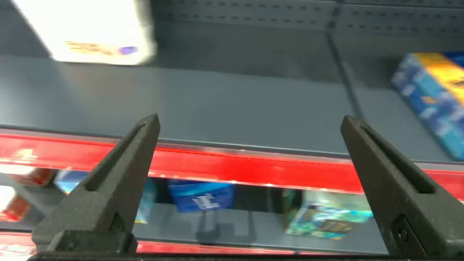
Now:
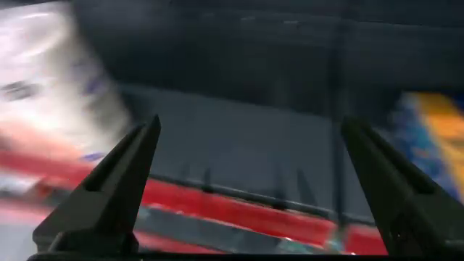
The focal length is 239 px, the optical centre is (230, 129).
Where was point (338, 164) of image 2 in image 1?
[363, 119]
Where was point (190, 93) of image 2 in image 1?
[209, 71]
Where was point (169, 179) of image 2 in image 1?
[213, 146]
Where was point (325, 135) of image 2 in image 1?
[344, 98]
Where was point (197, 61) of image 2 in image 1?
[208, 45]
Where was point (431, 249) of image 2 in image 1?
on the gripper
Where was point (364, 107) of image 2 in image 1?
[368, 74]
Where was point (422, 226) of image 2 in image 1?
on the gripper
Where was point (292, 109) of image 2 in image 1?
[308, 79]
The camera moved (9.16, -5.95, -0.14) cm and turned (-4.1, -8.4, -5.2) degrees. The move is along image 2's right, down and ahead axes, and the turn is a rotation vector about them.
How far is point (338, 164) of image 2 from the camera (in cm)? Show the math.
In image 1: (363, 119)
Lens distortion: small
With the camera's turn undone = (363, 119) rotated by (4.1, 8.4, 5.2) degrees = (415, 115)
Disparity in x = 415 − 338 = 77 px
Pixels from centre = 415 − 230 = 185 px
Depth = (focal length × move right − pixels from centre × move ahead) ÷ disparity = (239 × 9.16 − 185 × (-0.14)) ÷ 77 = (2189.24 − (-25.9)) ÷ 77 = 2215.14 ÷ 77 = 28.8 cm
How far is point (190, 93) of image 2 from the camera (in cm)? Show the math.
In image 1: (209, 71)
Lens distortion: small
With the camera's turn undone = (209, 71) rotated by (4.1, 8.4, 5.2) degrees = (250, 52)
Disparity in x = 250 − 190 = 60 px
Pixels from centre = 250 − 230 = 20 px
Depth = (focal length × move right − pixels from centre × move ahead) ÷ disparity = (239 × 9.16 − 20 × (-0.14)) ÷ 60 = (2189.24 − (-2.8)) ÷ 60 = 2192.04 ÷ 60 = 36.5 cm
